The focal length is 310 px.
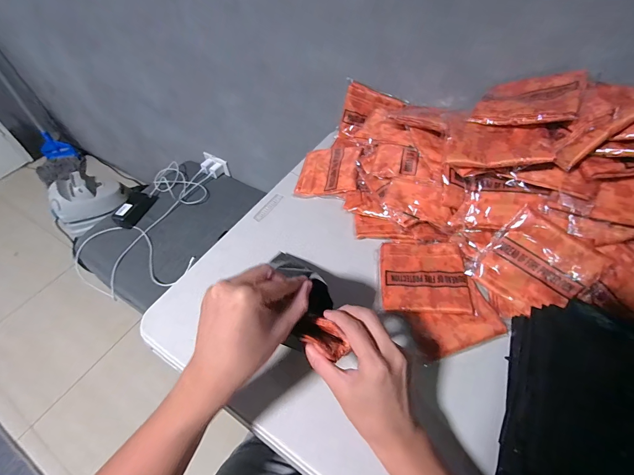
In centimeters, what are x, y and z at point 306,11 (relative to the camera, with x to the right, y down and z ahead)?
(-2.1, -45.7, 63.1)

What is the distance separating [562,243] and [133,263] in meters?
1.039

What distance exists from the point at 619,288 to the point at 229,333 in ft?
1.675

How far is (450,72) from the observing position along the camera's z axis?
1.805 feet

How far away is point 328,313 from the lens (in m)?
0.344

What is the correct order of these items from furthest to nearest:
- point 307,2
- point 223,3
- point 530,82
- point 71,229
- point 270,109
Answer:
point 71,229, point 270,109, point 223,3, point 307,2, point 530,82

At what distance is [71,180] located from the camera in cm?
126.5

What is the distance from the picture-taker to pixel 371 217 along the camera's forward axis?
55.2cm

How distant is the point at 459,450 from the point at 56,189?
5.051ft

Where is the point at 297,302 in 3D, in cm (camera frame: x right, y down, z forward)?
(-2.0, 6.6, 31.9)

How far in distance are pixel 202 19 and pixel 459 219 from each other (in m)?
0.785

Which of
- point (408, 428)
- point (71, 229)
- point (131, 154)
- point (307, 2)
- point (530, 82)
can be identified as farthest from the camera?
point (131, 154)

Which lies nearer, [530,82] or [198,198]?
[530,82]

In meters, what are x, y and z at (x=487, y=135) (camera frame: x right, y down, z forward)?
(0.243, -0.145, 0.445)

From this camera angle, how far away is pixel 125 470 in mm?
295

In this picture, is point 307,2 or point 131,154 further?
point 131,154

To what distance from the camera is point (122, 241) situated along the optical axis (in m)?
1.040

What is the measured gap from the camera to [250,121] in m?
0.953

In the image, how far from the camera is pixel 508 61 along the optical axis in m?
0.483

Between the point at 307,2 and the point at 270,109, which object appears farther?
the point at 270,109

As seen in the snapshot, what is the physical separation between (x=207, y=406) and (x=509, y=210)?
0.455 metres

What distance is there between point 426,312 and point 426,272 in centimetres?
6.7

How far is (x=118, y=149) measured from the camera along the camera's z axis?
1726 mm
